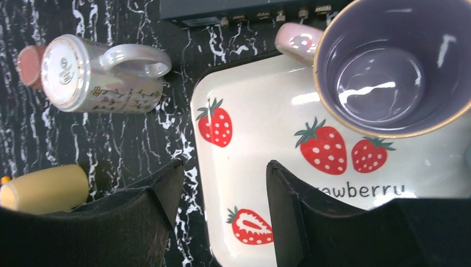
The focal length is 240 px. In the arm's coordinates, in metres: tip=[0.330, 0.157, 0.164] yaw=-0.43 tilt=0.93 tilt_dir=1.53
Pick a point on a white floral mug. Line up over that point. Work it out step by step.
White floral mug: pixel (100, 78)
Going straight down, the gripper lands at: (284, 146)
Offset right in the picture ≈ -0.178 m
Offset up in the picture ≈ 0.078 m
Picture right, in the arm's axes = (cos(yaw), sin(yaw)) = (cos(-0.43), sin(-0.43)) = (0.909, -0.417)
Picture up, in the arm's axes = (-sin(yaw), cos(yaw)) = (0.417, 0.909)
Move = offset right × picture right + offset up × picture up = -0.178 × (0.909, -0.417) + 0.078 × (0.417, 0.909) = (-0.129, 0.145) m
Target = tip + move = (0.330, 0.157) + (-0.129, 0.145) = (0.201, 0.302) m
Distance to move = √((-0.129)² + 0.145²) = 0.194 m
Lined up already (within 0.02 m)? 0.194 ≥ 0.02, so no
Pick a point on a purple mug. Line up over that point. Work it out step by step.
Purple mug: pixel (388, 57)
Going straight down, the gripper lands at: (284, 146)
Offset right in the picture ≈ 0.102 m
Offset up in the picture ≈ 0.087 m
Picture right, in the arm's axes = (cos(yaw), sin(yaw)) = (cos(-0.43), sin(-0.43)) = (0.909, -0.417)
Picture up, in the arm's axes = (-sin(yaw), cos(yaw)) = (0.417, 0.909)
Move = offset right × picture right + offset up × picture up = 0.102 × (0.909, -0.417) + 0.087 × (0.417, 0.909) = (0.129, 0.037) m
Target = tip + move = (0.330, 0.157) + (0.129, 0.037) = (0.459, 0.194) m
Distance to move = √(0.129² + 0.037²) = 0.134 m
Lined up already (within 0.02 m)? 0.134 ≥ 0.02, so no
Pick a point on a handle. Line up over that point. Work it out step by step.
Handle: pixel (123, 53)
Going straight down, the gripper lands at: (284, 146)
Offset right in the picture ≈ -0.150 m
Offset up in the picture ≈ 0.104 m
Picture right, in the arm's axes = (cos(yaw), sin(yaw)) = (cos(-0.43), sin(-0.43)) = (0.909, -0.417)
Picture up, in the arm's axes = (-sin(yaw), cos(yaw)) = (0.417, 0.909)
Move = offset right × picture right + offset up × picture up = -0.150 × (0.909, -0.417) + 0.104 × (0.417, 0.909) = (-0.093, 0.157) m
Target = tip + move = (0.330, 0.157) + (-0.093, 0.157) = (0.237, 0.314) m
Distance to move = √((-0.093)² + 0.157²) = 0.182 m
Lined up already (within 0.02 m)? 0.182 ≥ 0.02, so no
